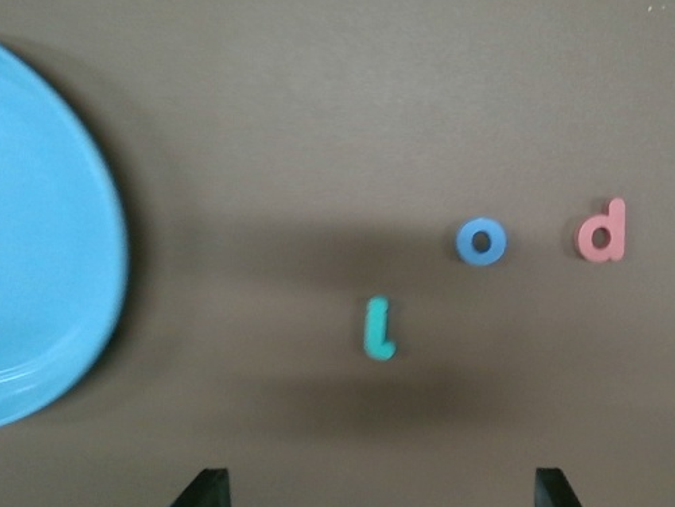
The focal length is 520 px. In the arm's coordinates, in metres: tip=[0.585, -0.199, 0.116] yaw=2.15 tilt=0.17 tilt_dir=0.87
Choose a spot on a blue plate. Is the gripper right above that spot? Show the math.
Blue plate: at (54, 242)
Where the gripper would land: (385, 344)
Offset right in the image ~ -0.161 m
Offset up in the image ~ 0.059 m
Image right, in the arm's axes = (cos(yaw), sin(yaw)) = (cos(2.15), sin(2.15)) = (-0.547, 0.837)
Image up, in the arm's axes = (-sin(yaw), cos(yaw)) = (-0.837, -0.547)
Move = offset right * image right + offset up * image up = -0.161 * (-0.547, 0.837) + 0.059 * (-0.837, -0.547) = (0.039, -0.167) m
New position = tip + move = (0.585, -0.199) + (0.039, -0.167) = (0.624, -0.366) m
Length of the move = sqrt(0.039**2 + (-0.167)**2) = 0.171 m
Lined up (within 0.02 m)? 0.171 >= 0.02, so no
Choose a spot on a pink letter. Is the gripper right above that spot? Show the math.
Pink letter: at (611, 221)
Where the gripper would land: (385, 344)
Offset right in the image ~ 0.119 m
Offset up in the image ~ 0.062 m
Image right, in the arm's axes = (cos(yaw), sin(yaw)) = (cos(2.15), sin(2.15)) = (-0.547, 0.837)
Image up, in the arm's axes = (-sin(yaw), cos(yaw)) = (-0.837, -0.547)
Move = offset right * image right + offset up * image up = 0.119 * (-0.547, 0.837) + 0.062 * (-0.837, -0.547) = (-0.117, 0.066) m
New position = tip + move = (0.585, -0.199) + (-0.117, 0.066) = (0.468, -0.133) m
Length of the move = sqrt((-0.117)**2 + 0.066**2) = 0.134 m
Lined up (within 0.02 m)? 0.134 >= 0.02, so no
